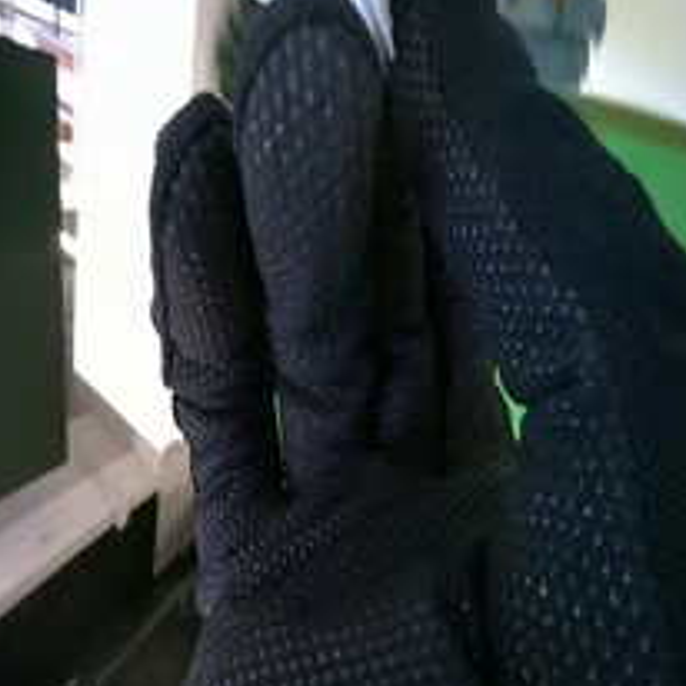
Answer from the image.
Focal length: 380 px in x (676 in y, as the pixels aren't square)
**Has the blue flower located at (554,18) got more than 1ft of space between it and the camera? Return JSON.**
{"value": false}

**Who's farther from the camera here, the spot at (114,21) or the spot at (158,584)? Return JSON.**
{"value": "spot at (158,584)"}

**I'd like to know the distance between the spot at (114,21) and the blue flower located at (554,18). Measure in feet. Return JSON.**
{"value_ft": 11.5}

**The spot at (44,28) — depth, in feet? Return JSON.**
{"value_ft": 12.1}

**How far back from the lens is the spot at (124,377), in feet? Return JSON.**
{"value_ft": 10.7}

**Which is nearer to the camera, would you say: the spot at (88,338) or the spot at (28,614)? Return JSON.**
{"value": "spot at (28,614)"}

